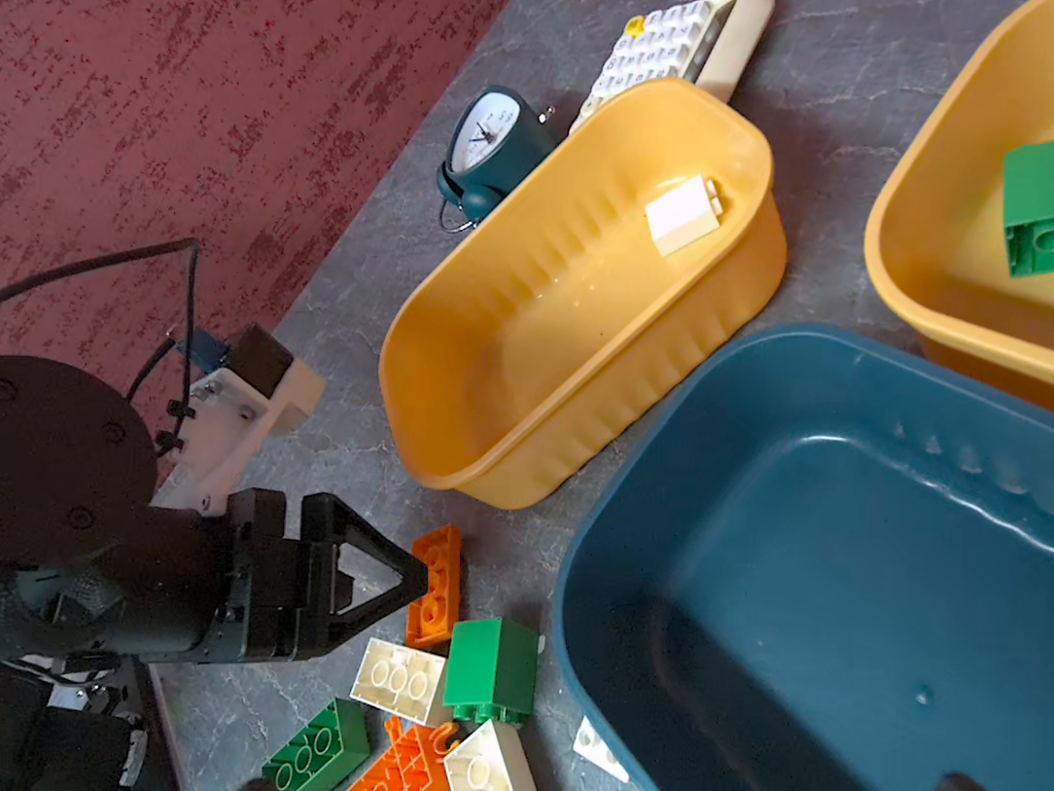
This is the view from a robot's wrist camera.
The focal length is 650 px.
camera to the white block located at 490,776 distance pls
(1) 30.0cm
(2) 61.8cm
(1)
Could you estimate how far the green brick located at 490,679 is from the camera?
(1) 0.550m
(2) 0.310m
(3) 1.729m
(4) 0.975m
(2)
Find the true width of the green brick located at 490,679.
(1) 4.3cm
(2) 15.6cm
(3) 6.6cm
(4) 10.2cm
(1)
